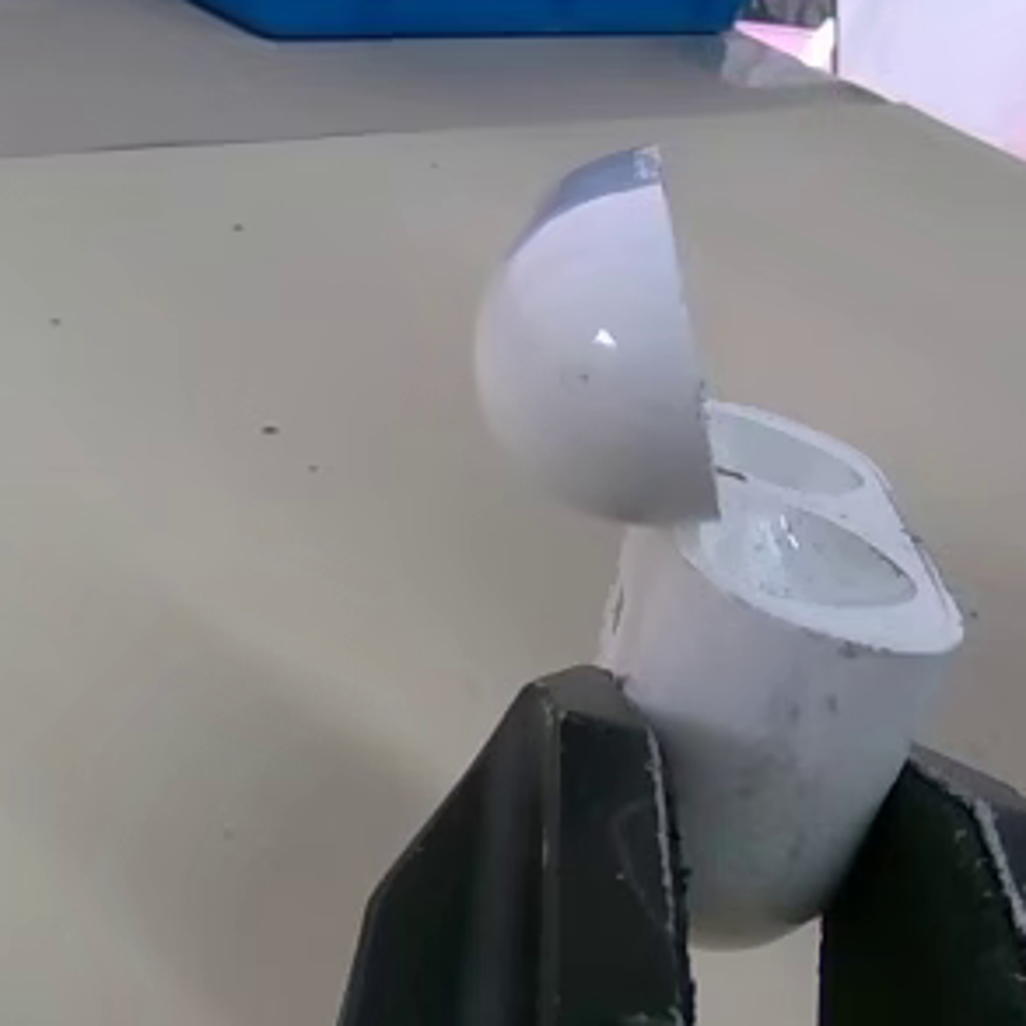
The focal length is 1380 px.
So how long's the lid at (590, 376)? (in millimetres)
19 mm
